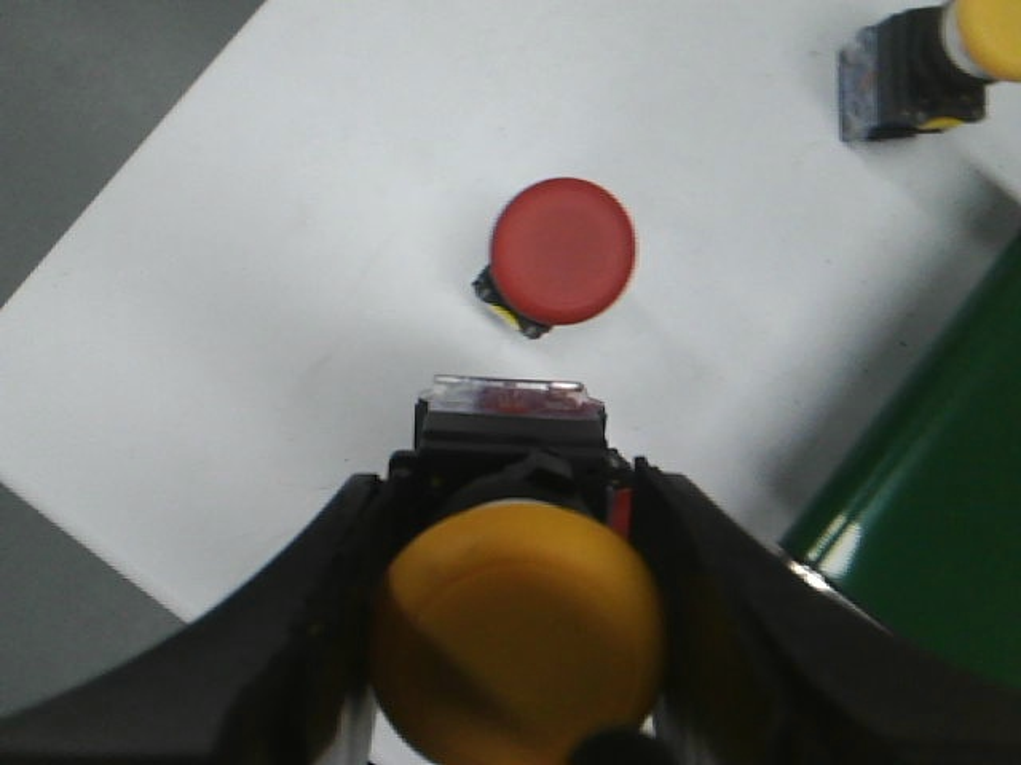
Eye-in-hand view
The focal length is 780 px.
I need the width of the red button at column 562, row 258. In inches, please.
1.4 in.
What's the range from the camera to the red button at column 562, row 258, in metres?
0.198 m.
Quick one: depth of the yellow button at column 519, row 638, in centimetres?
9.5 cm.
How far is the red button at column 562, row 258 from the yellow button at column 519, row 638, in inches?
4.7 in.
